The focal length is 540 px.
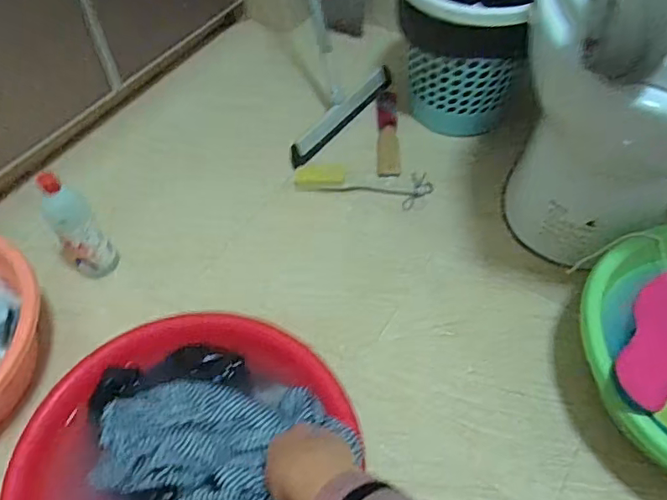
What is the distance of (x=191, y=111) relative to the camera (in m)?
1.034

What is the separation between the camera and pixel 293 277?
2.779ft

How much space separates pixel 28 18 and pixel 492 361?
868 millimetres

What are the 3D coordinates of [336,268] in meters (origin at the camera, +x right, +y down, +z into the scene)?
(0.004, 0.030, 0.854)

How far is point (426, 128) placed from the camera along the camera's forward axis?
1.039 meters

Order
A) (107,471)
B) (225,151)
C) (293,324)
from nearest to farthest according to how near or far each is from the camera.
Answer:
(107,471)
(293,324)
(225,151)

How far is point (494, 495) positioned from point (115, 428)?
460 mm

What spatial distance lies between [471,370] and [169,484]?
0.408 m

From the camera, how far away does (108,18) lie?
0.933 meters

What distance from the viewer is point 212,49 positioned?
1.161 metres

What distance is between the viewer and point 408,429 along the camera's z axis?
2.304ft

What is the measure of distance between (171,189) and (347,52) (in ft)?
1.641

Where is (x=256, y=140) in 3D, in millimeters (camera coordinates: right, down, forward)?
(-142, -202, 997)

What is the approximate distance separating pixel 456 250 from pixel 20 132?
746 millimetres

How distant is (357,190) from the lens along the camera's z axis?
36.76 inches

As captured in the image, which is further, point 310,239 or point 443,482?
point 310,239

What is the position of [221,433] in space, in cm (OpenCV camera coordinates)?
(-12.5, 20.6, 60.9)

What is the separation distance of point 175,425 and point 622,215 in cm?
62.7

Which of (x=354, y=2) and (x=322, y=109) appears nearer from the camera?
(x=322, y=109)

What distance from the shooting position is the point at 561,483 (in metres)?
0.663

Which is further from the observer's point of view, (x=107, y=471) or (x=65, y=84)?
(x=65, y=84)

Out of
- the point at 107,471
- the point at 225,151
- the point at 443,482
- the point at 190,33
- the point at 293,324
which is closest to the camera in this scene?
the point at 107,471

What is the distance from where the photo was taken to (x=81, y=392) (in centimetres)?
61.5
